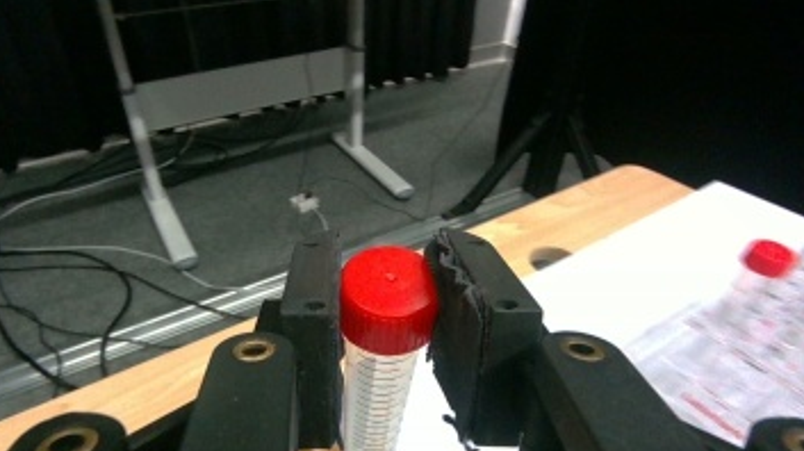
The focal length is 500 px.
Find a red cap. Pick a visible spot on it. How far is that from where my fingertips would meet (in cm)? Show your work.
Where the fingertips would meet: at (383, 288), depth ~ 11.4 cm
Red cap: at (390, 301), depth ~ 8.9 cm
Ahead = object depth - fingertip depth = 8.9 - 11.4 = -2.5 cm
Right of the fingertips ~ -0.1 cm
Down from the fingertips ~ 0.1 cm
Total distance = sqrt(ahead**2 + right**2 + down**2) = sqrt((-2.5)**2 + (-0.1)**2 + 0.1**2) = 2.5 cm
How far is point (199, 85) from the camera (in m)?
1.528
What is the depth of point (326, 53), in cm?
167.0
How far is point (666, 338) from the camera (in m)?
0.381
